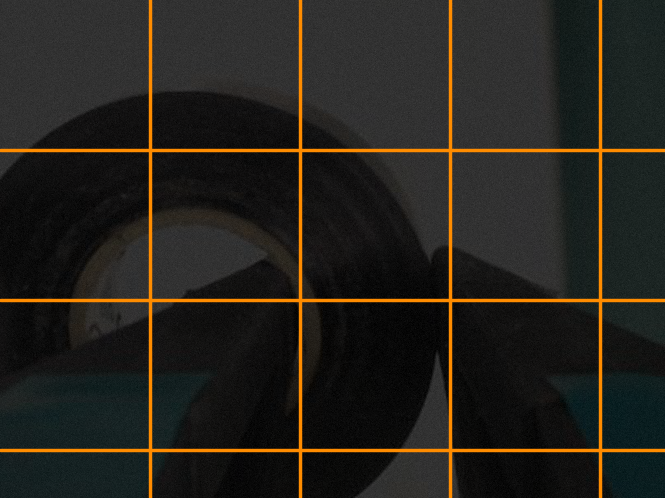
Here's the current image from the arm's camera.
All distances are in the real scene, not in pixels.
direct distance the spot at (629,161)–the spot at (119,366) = 15.6 centimetres.
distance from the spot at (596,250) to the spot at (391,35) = 6.7 centimetres.
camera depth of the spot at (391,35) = 23.9 centimetres.
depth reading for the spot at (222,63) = 24.3 centimetres.
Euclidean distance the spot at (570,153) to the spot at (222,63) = 8.2 centimetres.
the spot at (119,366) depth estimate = 10.6 centimetres.
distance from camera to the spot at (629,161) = 23.2 centimetres.
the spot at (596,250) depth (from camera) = 23.0 centimetres.
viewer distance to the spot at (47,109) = 24.7 centimetres.
